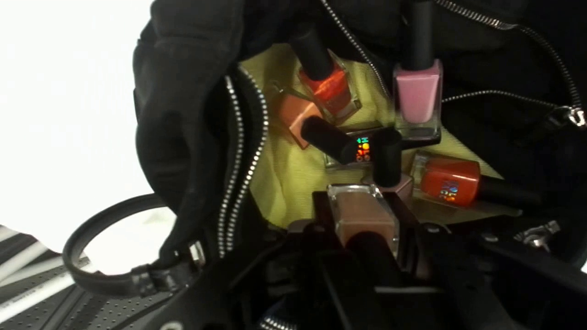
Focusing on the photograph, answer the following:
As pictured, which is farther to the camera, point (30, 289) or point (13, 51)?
point (30, 289)

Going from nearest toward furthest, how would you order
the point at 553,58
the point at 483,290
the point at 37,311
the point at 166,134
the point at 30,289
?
the point at 483,290, the point at 166,134, the point at 553,58, the point at 30,289, the point at 37,311

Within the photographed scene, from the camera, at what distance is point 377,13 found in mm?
177

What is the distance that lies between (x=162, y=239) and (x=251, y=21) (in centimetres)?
24.2

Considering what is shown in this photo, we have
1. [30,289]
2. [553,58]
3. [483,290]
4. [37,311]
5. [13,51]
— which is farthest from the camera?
[37,311]

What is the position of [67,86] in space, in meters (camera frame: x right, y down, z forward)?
(-0.198, -0.070, 0.292)

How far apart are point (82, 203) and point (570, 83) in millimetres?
396

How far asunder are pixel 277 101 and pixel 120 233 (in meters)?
0.206

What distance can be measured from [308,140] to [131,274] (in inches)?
4.73

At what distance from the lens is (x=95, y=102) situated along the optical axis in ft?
0.964

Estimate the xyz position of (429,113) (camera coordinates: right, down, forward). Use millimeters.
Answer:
(81, -32, 202)

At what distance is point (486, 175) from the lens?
0.226 metres

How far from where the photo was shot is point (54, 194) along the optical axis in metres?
0.322

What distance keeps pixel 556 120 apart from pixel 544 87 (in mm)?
22

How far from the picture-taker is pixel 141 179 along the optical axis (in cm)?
31.1

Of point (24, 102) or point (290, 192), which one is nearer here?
point (290, 192)

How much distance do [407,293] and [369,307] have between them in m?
0.023

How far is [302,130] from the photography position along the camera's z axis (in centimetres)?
21.2

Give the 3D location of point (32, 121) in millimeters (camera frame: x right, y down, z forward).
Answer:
(-239, -42, 305)

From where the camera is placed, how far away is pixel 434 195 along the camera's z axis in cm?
22.8

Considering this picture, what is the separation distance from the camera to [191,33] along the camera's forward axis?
10.4cm

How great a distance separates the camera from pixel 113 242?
0.317 metres

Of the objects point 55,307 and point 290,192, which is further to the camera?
point 55,307
